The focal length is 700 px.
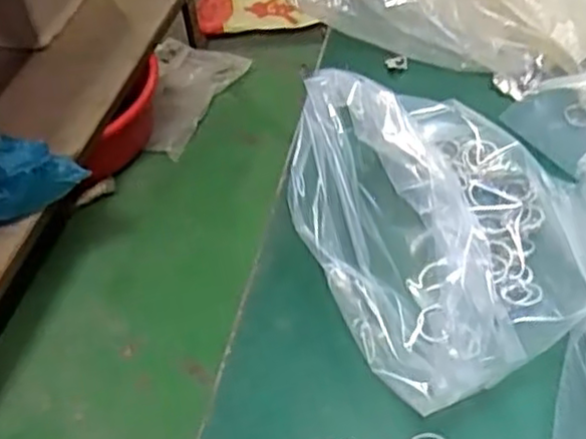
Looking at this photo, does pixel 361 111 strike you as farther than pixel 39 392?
No

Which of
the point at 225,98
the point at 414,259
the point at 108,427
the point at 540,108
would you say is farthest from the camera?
the point at 225,98

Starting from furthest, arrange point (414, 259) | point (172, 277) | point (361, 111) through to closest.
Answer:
point (172, 277), point (414, 259), point (361, 111)

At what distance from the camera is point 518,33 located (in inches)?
20.82

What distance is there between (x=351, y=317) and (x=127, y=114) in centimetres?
105.8

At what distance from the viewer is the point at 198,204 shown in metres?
1.37

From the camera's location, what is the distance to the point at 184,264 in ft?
4.28

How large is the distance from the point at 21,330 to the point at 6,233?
196 mm

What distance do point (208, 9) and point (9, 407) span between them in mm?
1057

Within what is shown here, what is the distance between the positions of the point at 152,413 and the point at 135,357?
10.2 centimetres

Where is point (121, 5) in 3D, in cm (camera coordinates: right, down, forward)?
(-36.0, -45.1, 146.7)

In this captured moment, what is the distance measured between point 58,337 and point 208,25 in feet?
2.97

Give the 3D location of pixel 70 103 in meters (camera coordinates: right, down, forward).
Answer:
(-0.418, -0.218, 1.308)

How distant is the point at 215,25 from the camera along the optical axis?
1.75 metres

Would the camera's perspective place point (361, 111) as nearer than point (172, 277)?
Yes

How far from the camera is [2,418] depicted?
1.12m

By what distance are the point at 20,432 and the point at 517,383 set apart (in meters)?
0.97

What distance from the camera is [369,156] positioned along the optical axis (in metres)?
0.41

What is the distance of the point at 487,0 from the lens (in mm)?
559

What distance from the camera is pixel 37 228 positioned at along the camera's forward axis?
1127 millimetres

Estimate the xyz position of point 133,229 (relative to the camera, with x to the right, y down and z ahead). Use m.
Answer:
(-0.305, 0.018, 1.339)

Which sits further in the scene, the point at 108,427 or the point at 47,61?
the point at 47,61

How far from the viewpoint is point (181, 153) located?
1479 mm
